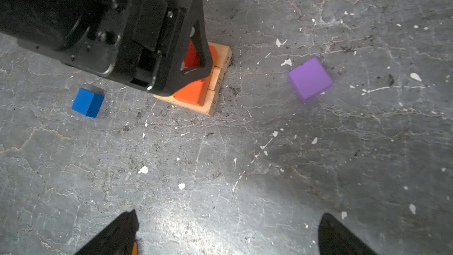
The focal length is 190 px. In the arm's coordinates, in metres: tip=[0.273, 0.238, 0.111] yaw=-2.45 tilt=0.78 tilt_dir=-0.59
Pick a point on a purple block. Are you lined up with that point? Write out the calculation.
Purple block: pixel (308, 77)
Spot straight below the gripper: (253, 194)
Error right in the image ≈ 0.059 m
Error up in the image ≈ 0.099 m
Image right, in the arm's axes = (cos(yaw), sin(yaw)) = (cos(-2.45), sin(-2.45)) = (-0.770, -0.638)
Image up, in the arm's axes = (-sin(yaw), cos(yaw)) = (0.638, -0.770)
Move = error right × image right + error up × image up = 0.059 × (-0.770, -0.638) + 0.099 × (0.638, -0.770) = (0.018, -0.114) m
Goal = tip + move = (0.273, 0.238) + (0.018, -0.114) = (0.291, 0.124) m
Distance to move = √(0.018² + (-0.114)²) = 0.115 m
Lined up (within 0.02 m)? 0.115 ≥ 0.02, so no
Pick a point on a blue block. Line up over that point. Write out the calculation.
Blue block: pixel (88, 101)
Spot straight below the gripper: (253, 194)
Error right in the image ≈ -0.209 m
Error up in the image ≈ 0.103 m
Image right, in the arm's axes = (cos(yaw), sin(yaw)) = (cos(-2.45), sin(-2.45)) = (-0.770, -0.638)
Image up, in the arm's axes = (-sin(yaw), cos(yaw)) = (0.638, -0.770)
Move = error right × image right + error up × image up = -0.209 × (-0.770, -0.638) + 0.103 × (0.638, -0.770) = (0.227, 0.054) m
Goal = tip + move = (0.273, 0.238) + (0.227, 0.054) = (0.500, 0.292) m
Distance to move = √(0.227² + 0.054²) = 0.233 m
Lined up before the move (within 0.02 m)? 0.233 ≥ 0.02, so no
